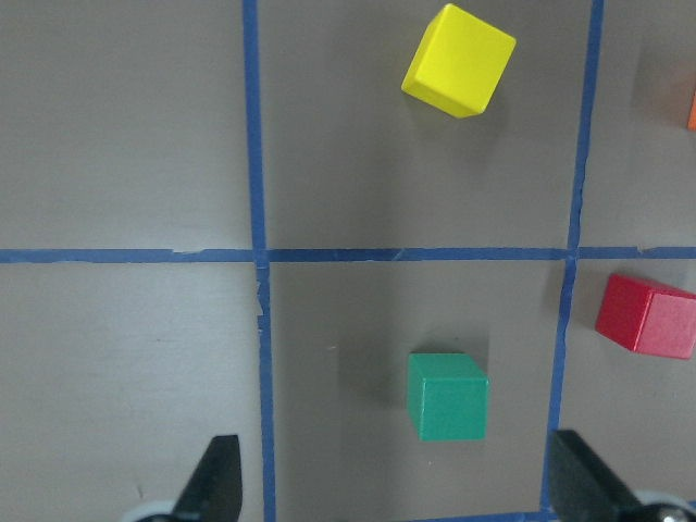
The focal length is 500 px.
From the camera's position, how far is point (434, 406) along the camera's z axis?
0.358 metres

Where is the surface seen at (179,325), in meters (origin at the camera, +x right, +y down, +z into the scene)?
(-0.128, 0.047, 0.379)

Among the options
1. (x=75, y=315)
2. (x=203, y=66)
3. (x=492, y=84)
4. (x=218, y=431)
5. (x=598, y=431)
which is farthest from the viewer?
(x=598, y=431)

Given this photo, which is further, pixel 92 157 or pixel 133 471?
pixel 133 471

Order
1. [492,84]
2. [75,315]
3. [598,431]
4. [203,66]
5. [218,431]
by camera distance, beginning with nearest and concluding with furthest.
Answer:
[492,84] < [203,66] < [75,315] < [218,431] < [598,431]

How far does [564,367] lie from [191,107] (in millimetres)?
353

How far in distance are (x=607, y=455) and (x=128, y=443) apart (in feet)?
1.318

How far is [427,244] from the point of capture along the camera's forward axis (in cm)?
38.4

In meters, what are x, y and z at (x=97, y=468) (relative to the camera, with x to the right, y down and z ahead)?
(-0.200, 0.162, 0.396)

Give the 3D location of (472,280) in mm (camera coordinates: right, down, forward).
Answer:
(95, 13, 394)

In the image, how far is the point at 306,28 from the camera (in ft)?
1.129

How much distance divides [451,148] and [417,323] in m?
0.136

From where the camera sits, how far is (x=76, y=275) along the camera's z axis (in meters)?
0.364

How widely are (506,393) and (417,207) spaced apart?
0.174 m

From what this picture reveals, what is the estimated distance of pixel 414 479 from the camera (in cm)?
42.6

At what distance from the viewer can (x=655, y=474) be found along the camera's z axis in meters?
0.450

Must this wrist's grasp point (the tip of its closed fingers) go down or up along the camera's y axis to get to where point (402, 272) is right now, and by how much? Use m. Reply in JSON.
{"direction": "up", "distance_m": 0.050}

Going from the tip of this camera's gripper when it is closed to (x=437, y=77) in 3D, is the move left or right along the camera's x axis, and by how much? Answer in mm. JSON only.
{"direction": "right", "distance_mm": 41}

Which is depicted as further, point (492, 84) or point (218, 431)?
point (218, 431)

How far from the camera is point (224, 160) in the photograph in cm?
35.7

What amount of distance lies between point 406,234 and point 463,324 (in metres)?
0.088

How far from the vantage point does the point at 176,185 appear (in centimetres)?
35.8

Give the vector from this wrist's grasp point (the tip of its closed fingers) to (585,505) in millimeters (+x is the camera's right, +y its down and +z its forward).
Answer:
(44, 1, -40)

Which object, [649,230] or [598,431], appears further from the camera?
[598,431]

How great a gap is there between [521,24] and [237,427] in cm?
36.9

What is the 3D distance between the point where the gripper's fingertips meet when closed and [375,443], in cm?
27.1

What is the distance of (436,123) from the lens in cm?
36.6
